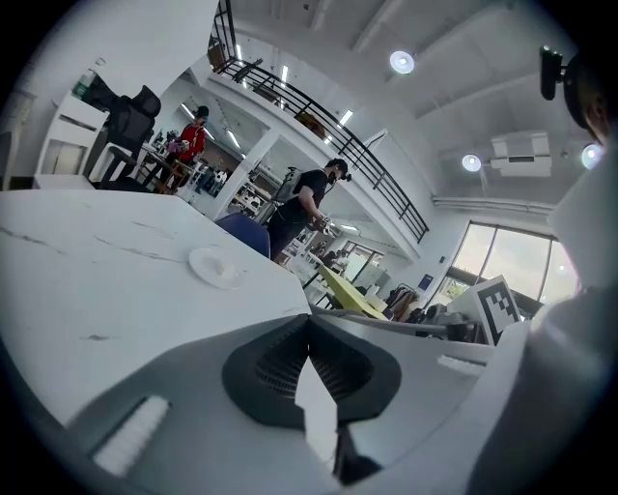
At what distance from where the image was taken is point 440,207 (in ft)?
13.876

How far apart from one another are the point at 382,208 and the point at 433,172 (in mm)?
2676

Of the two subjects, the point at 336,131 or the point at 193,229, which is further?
the point at 336,131

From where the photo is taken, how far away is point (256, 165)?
2613mm

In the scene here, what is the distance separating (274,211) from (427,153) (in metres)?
5.025

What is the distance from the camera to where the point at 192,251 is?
295 millimetres

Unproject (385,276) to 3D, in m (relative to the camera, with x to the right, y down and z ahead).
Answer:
(2.556, 1.110, 4.496)

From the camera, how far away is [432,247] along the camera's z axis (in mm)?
3841

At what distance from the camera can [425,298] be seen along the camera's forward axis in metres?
3.123

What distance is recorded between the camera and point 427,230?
4.255 meters

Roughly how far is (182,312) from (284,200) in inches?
49.13

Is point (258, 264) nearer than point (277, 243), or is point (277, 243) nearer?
point (258, 264)

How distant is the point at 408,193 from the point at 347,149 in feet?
8.453

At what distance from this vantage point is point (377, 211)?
3456 millimetres

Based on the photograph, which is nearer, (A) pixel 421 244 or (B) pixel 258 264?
(B) pixel 258 264

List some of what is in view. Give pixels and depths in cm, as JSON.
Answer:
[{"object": "plate", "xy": [217, 266], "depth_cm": 33.0}]

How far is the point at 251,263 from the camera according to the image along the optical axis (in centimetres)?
49.9

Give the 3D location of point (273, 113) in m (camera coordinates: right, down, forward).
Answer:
(-0.723, -2.634, 2.352)
